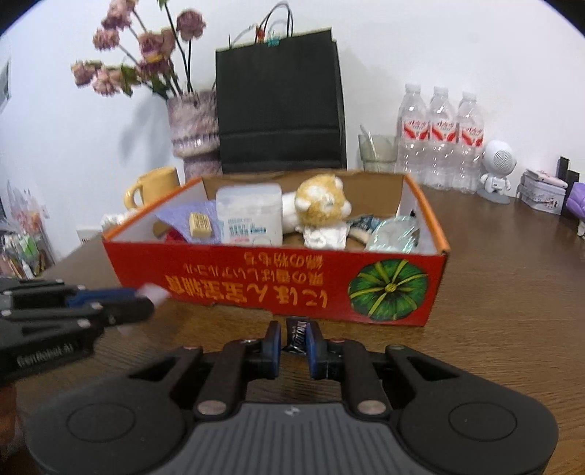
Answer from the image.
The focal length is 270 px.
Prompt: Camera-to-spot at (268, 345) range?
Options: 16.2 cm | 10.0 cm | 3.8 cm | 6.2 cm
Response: 10.0 cm

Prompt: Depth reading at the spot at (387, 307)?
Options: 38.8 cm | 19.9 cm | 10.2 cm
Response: 19.9 cm

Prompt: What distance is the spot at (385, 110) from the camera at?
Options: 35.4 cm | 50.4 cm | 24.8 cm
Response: 50.4 cm

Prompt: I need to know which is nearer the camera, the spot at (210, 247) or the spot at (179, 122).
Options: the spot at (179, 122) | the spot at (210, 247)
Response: the spot at (210, 247)

